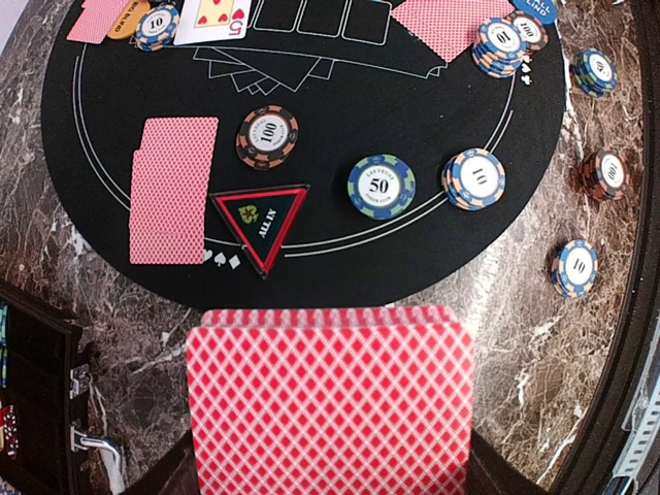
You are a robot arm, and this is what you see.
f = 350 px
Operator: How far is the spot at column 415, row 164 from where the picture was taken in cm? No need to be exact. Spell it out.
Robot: twenty-three centimetres
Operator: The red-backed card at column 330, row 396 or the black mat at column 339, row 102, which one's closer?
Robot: the red-backed card
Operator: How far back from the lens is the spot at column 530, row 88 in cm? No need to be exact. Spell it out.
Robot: twenty-three centimetres
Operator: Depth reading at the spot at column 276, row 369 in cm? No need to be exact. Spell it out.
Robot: seven centimetres
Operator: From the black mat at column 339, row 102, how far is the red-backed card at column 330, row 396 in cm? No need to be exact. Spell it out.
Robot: twenty-one centimetres
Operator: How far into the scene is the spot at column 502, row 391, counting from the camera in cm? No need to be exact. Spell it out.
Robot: twenty-three centimetres
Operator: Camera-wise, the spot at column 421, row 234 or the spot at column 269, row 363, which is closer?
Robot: the spot at column 269, row 363
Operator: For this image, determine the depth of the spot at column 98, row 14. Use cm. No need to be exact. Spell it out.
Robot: twenty-five centimetres
